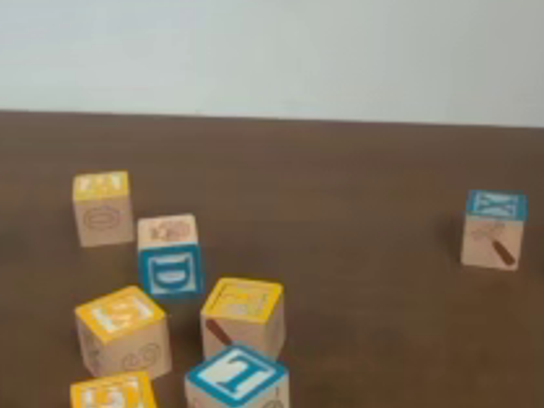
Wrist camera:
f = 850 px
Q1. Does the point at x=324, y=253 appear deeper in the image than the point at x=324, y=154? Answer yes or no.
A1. no

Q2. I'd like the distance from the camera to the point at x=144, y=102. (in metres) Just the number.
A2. 0.648

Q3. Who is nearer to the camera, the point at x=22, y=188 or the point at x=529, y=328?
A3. point at x=529, y=328

